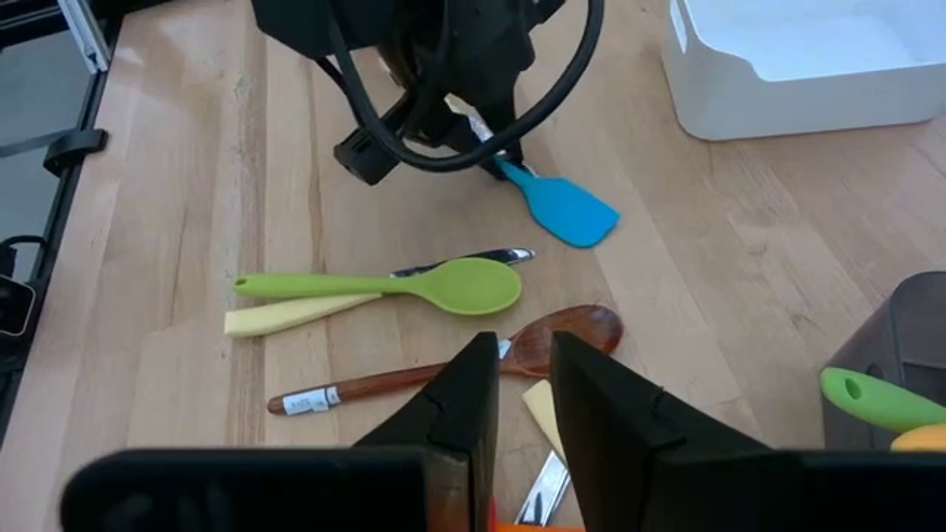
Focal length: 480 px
how far forward along the tool axis is the yellow utensil located at x=297, y=314 relative to the finger tips
(in centimeters) Number only.
20.1
Quick one: lateral offset from the jaws to the wooden spoon located at x=395, y=382 (centimeters)? Number only. Positive means left.
+6.0
Determine the axial distance between the fingertips and the wooden spoon located at x=395, y=382. (in centimeters) Number only.
15.9
How far is the yellow utensil located at x=297, y=314 displaced sideways from the gripper fingers (centimeters)? Number only. Positive means left.
+13.3
